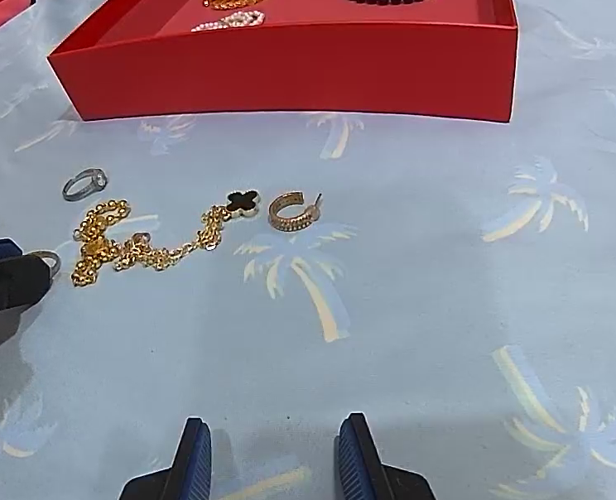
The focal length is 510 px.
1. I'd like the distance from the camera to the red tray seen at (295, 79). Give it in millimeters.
It's 232 millimeters away.
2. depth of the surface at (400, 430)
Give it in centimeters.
I'd say 12.6 centimeters.
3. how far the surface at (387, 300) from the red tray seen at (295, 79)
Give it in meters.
Somewhere around 0.125 meters.
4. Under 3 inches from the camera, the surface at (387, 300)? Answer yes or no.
no
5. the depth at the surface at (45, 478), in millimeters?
The surface at (45, 478) sits about 125 millimeters away.
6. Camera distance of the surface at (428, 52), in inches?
Roughly 8.0 inches from the viewpoint.
